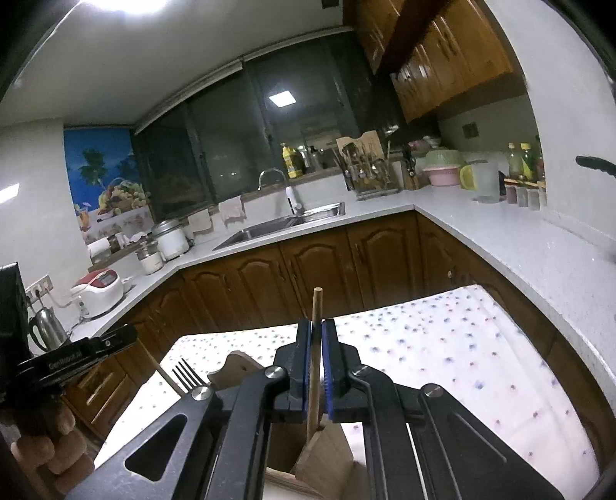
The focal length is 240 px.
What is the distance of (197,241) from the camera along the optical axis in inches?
73.07

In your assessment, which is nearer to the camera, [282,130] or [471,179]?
[471,179]

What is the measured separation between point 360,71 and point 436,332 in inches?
75.33

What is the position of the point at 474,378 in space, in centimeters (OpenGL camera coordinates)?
(22.4, -15.9, -24.6)

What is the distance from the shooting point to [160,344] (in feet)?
3.47

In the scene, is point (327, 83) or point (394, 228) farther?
point (327, 83)

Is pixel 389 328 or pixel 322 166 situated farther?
pixel 322 166

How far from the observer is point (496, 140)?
813 mm

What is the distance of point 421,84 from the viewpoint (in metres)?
0.91

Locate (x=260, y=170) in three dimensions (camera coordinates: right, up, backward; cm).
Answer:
(-42.4, 74.6, -175.8)

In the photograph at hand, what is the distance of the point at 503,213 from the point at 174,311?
1680 mm

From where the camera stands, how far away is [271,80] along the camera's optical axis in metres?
1.48

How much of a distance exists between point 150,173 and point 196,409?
2.59 meters

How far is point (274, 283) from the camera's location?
1306mm

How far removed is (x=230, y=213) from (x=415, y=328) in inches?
64.90

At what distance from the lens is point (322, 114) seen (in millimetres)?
1548

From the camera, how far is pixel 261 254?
1243mm
